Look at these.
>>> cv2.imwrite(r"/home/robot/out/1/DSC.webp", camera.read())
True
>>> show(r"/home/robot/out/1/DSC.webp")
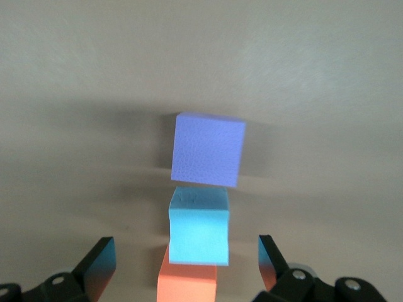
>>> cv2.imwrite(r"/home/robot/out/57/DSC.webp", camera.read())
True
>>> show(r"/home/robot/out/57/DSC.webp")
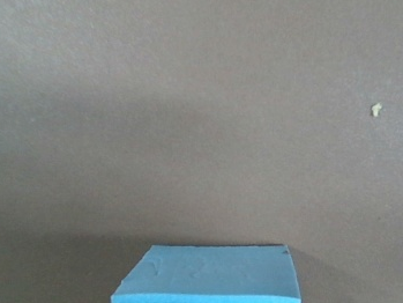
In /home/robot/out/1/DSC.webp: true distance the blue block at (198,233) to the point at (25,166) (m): 0.232
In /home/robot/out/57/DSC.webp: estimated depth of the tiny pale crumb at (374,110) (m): 0.181
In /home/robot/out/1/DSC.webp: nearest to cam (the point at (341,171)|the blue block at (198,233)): blue block at (198,233)
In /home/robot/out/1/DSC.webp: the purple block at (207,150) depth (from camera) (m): 0.221
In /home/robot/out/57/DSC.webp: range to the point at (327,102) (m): 0.183
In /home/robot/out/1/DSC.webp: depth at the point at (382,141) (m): 0.271
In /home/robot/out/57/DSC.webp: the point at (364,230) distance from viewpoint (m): 0.185
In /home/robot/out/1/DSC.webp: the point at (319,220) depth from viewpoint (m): 0.298
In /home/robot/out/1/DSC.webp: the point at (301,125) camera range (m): 0.270
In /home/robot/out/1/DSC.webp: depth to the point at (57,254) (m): 0.325
